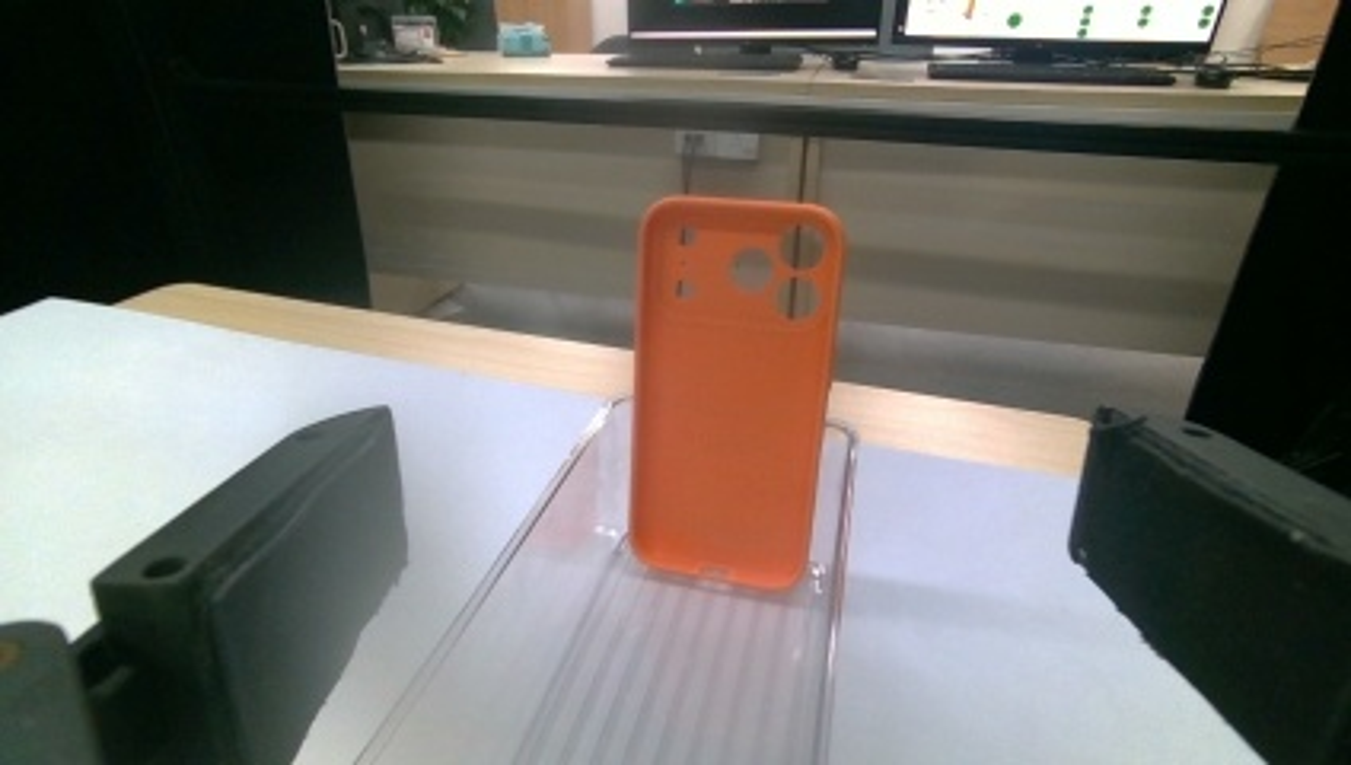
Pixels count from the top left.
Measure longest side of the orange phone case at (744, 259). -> 15.3 cm.
